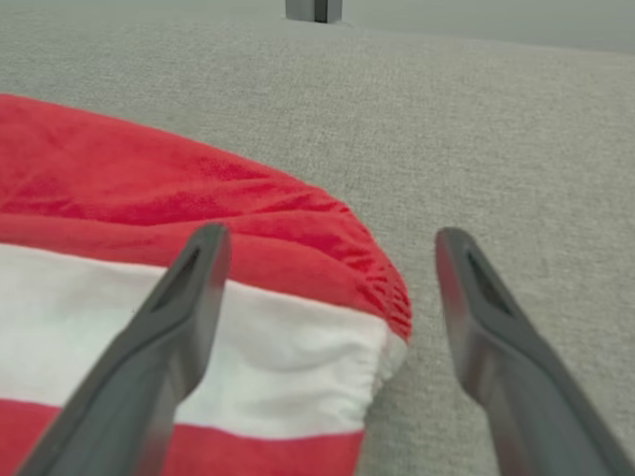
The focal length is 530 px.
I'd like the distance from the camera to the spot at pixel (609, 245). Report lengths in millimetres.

The spot at pixel (609, 245) sits about 184 mm away.

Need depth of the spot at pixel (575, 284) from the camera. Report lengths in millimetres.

That's 170 mm.

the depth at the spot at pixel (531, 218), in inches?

It's about 7.6 in away.

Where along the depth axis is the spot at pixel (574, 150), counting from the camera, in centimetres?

It's about 22.7 cm away.

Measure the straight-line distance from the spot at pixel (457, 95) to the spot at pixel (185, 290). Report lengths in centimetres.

Around 21.5 cm.

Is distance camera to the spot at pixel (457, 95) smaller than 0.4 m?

yes

